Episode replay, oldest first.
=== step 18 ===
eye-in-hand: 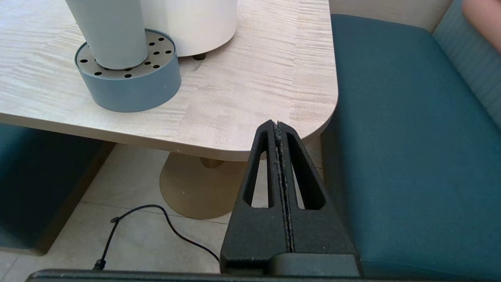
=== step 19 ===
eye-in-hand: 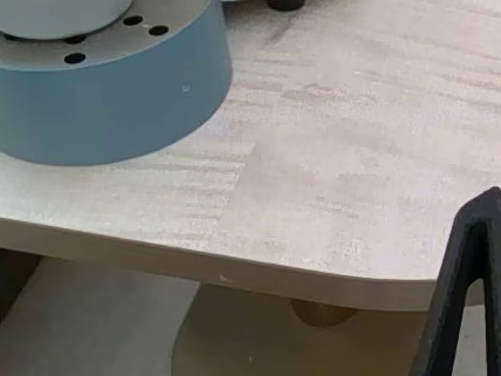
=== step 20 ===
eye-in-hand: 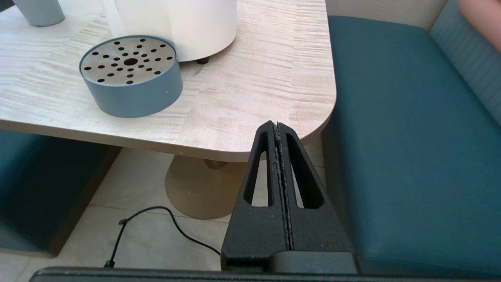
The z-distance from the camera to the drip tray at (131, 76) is 31cm.
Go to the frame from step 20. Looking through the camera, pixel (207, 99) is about 35cm away.
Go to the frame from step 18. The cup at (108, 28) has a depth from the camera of 27cm.
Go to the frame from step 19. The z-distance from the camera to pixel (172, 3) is 35cm.
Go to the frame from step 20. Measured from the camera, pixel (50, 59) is 41cm away.
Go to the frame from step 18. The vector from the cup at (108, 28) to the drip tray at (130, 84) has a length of 6cm.
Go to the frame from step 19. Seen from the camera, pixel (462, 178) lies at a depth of 32cm.
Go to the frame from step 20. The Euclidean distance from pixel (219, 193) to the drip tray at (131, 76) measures 78cm.
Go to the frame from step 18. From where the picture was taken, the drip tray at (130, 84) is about 30cm away.
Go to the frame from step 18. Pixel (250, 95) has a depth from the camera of 36cm.
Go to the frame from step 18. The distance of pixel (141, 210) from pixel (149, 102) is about 78cm.
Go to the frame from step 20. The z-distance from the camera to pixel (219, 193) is 103cm.
